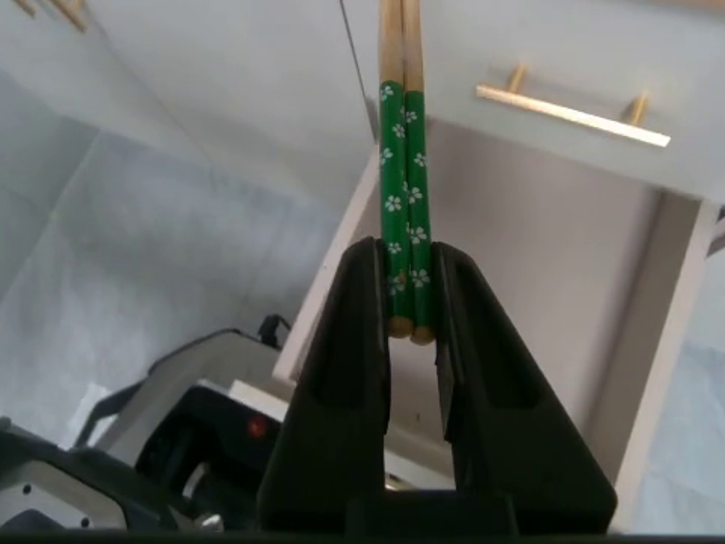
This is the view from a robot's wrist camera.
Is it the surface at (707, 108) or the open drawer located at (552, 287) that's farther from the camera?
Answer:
The open drawer located at (552, 287), I'd say.
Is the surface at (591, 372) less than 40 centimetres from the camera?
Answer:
No
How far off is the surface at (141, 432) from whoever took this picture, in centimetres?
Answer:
I'd estimate 82.3 centimetres.
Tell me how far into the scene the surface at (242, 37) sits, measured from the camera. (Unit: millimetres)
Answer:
The surface at (242, 37) sits about 517 millimetres away.
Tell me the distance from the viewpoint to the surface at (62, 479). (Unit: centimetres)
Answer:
About 42.4 centimetres from the camera.
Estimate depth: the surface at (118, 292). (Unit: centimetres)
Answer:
About 115.6 centimetres.
